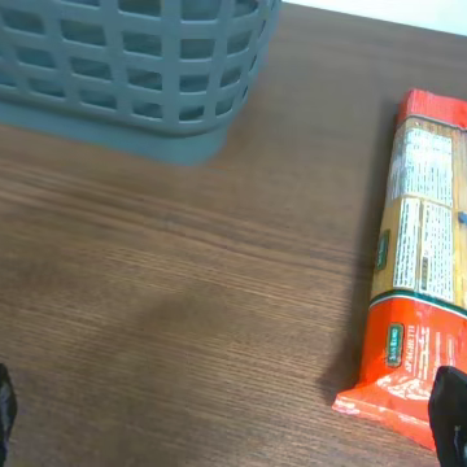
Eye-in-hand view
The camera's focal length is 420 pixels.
Q1. How far do the fingertips need to slide left or right to match up with the orange spaghetti packet?
1: right 115 millimetres
2: left 115 millimetres
A1. 1

Q2. Does the TCP fall short of the orange spaghetti packet after 54 millimetres along its heading?
1: Yes
2: No
A2. 1

